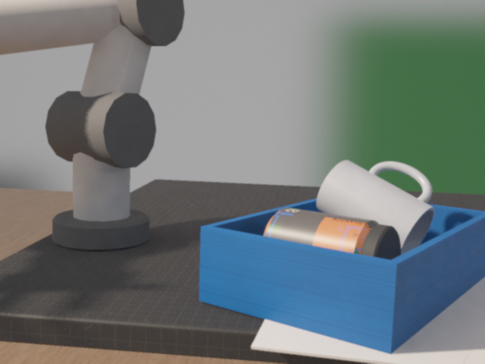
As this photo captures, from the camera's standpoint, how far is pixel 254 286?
22.60 inches

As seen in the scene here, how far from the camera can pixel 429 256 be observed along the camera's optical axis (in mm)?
555

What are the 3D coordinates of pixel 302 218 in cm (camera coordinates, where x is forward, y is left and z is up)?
(62.1, -6.0, -3.7)

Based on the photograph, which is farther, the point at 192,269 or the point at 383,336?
the point at 192,269

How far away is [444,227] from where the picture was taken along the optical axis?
29.93 inches

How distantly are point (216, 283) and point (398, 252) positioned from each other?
7.16 inches

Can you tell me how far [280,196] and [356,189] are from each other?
612 millimetres

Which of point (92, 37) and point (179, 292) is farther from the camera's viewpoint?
point (92, 37)

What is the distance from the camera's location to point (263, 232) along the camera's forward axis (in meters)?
0.683

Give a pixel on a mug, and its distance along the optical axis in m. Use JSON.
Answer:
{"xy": [379, 199], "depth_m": 0.650}

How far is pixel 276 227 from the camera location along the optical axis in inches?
24.63

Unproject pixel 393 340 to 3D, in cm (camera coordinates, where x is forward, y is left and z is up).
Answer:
(50.3, -12.2, -12.8)

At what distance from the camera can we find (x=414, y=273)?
1.731 ft

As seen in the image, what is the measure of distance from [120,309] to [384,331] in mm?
247

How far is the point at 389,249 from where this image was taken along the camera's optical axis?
59.1 centimetres

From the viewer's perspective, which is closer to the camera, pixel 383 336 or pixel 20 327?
pixel 383 336

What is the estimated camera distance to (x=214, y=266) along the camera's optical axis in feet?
1.967

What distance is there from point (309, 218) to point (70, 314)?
0.808ft
